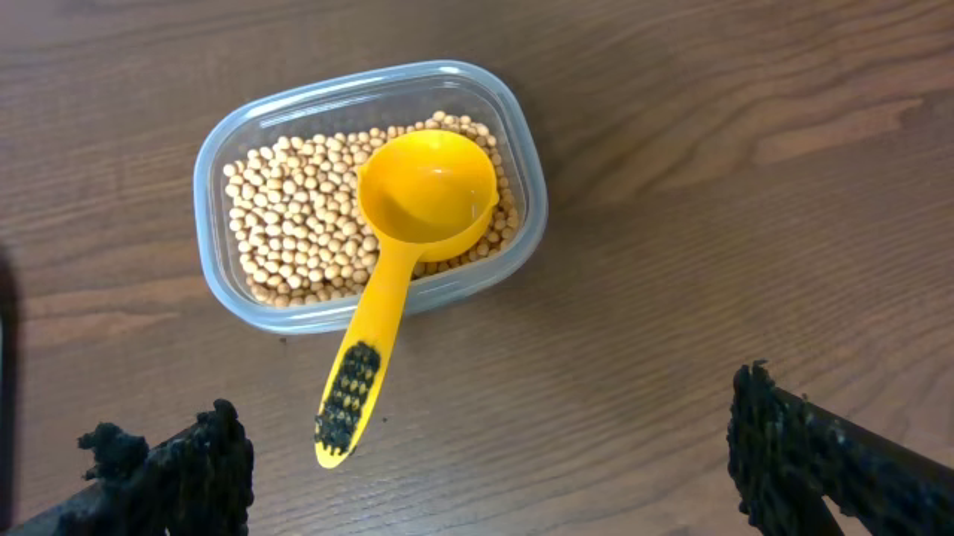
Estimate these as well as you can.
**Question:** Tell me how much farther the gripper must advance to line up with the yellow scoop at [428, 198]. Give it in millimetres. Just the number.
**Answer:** 164

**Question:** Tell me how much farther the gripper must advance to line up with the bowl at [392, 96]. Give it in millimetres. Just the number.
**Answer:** 188

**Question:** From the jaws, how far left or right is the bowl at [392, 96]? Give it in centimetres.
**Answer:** left 4.2

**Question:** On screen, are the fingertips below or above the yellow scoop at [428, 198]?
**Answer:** below

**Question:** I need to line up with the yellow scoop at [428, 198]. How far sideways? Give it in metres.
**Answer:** left 0.023

